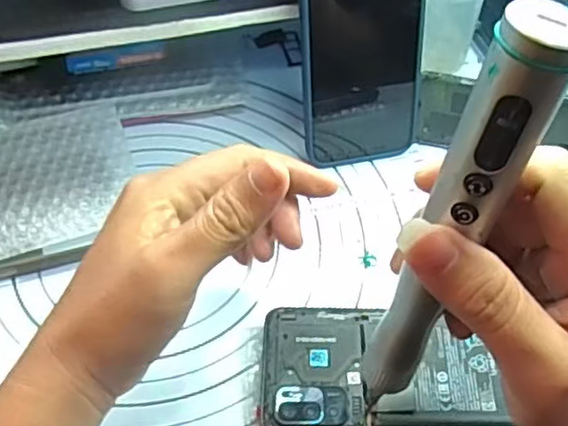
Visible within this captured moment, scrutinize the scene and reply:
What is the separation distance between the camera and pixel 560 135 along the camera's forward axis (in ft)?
1.54

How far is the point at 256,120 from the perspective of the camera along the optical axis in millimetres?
474

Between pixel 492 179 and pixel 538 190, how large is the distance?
2.5 centimetres

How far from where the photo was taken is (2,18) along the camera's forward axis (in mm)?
391

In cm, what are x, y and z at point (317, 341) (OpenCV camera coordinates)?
(1.9, 6.8, 35.6)

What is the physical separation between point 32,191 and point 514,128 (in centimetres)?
31.1

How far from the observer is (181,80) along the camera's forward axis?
1.546 ft

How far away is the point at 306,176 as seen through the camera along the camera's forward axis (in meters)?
0.32

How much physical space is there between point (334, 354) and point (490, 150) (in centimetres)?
19.1

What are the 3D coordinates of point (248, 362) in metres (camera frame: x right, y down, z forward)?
(-0.017, 0.080, 0.363)

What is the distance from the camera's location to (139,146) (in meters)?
0.45

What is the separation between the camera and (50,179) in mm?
417

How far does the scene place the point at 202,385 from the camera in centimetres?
35.8

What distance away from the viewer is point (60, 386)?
0.27 m

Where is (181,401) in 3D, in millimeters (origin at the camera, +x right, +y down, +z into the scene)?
(-51, 98, 353)
